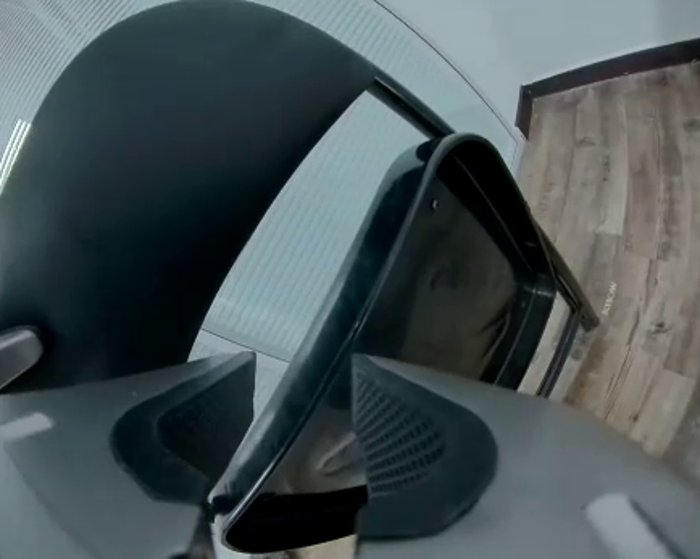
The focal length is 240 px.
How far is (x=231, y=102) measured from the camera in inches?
4.83

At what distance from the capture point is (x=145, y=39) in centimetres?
7.8

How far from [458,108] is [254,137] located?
0.827 metres

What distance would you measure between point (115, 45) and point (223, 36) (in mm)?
80

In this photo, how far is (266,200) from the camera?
17.0cm

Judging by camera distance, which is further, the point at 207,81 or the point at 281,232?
the point at 281,232

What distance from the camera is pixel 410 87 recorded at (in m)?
0.587

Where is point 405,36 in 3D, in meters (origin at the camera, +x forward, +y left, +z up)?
(0.538, -0.213, 0.735)

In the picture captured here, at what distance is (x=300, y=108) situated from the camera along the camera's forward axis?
5.74 inches

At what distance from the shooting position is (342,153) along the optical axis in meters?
0.563

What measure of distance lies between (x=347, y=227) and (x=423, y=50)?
638 mm

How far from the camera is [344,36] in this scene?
475 millimetres

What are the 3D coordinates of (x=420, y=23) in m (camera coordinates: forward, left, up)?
(0.539, -0.278, 0.812)

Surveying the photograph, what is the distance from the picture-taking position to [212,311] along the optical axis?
0.529 meters

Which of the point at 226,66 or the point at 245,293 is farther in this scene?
the point at 245,293

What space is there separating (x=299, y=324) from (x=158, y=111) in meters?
0.571

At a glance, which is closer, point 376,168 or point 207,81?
point 207,81
